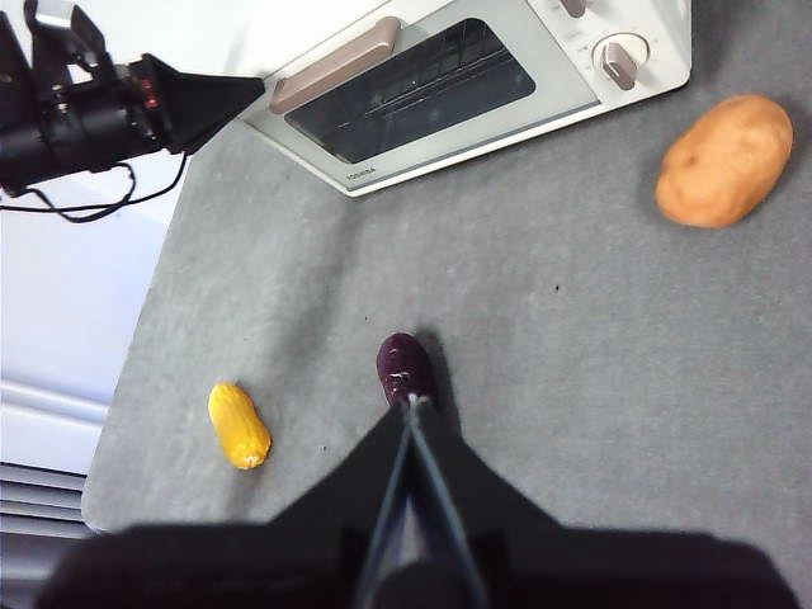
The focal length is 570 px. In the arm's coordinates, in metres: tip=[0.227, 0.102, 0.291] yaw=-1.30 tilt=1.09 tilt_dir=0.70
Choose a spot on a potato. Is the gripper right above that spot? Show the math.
Potato: pixel (723, 160)
Where the gripper would land: (724, 565)
Error right in the picture ≈ 0.072 m
Error up in the picture ≈ 0.215 m
Picture right, in the arm's axes = (cos(yaw), sin(yaw)) = (cos(-1.30), sin(-1.30)) = (0.267, -0.964)
Picture up, in the arm's axes = (-sin(yaw), cos(yaw)) = (0.964, 0.267)
Move = error right × picture right + error up × picture up = 0.072 × (0.267, -0.964) + 0.215 × (0.964, 0.267) = (0.226, -0.012) m
Target = tip + move = (0.227, 0.102) + (0.226, -0.012) = (0.453, 0.090) m
Length of the move = √(0.226² + (-0.012)²) = 0.226 m
Lined up (within 0.02 m)? 0.226 ≥ 0.02, so no
